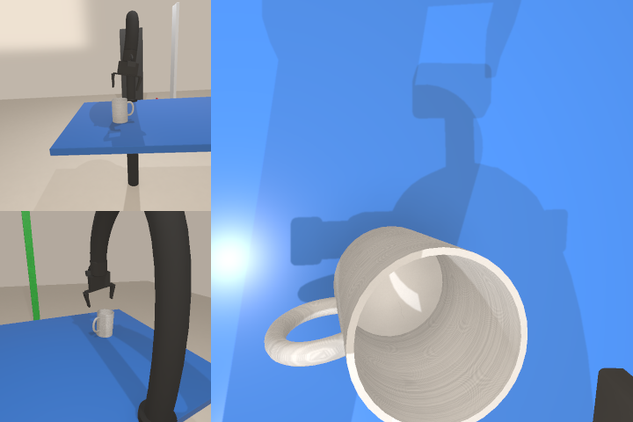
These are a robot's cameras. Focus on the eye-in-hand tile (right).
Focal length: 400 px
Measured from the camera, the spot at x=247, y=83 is 9.5 inches away.
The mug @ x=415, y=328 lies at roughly 10.7 inches from the camera.
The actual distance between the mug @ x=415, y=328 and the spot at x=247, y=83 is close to 7.6 inches.
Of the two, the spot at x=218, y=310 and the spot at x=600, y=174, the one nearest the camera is the spot at x=218, y=310.
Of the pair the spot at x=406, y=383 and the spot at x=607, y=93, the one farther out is the spot at x=607, y=93.
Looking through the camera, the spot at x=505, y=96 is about 11.3 inches away.
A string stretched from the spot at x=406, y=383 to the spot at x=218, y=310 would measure 5.1 inches.
